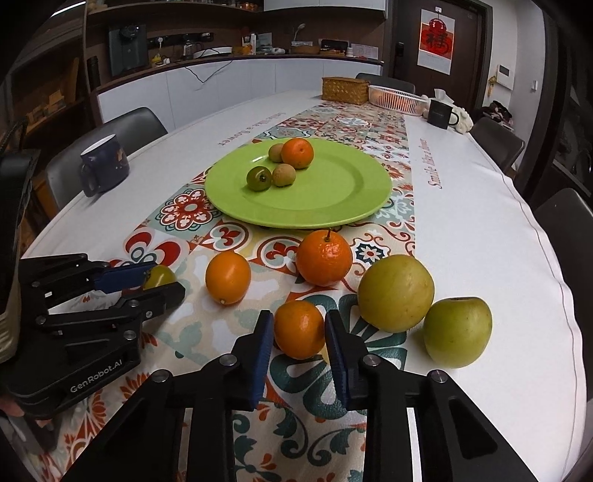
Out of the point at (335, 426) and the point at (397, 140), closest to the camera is the point at (335, 426).
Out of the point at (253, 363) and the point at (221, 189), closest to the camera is the point at (253, 363).
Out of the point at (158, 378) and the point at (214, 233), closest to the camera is the point at (158, 378).
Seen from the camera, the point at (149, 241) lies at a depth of 8 inches.
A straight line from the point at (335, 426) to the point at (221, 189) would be 9 inches long.
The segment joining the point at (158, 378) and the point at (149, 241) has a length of 7 inches.
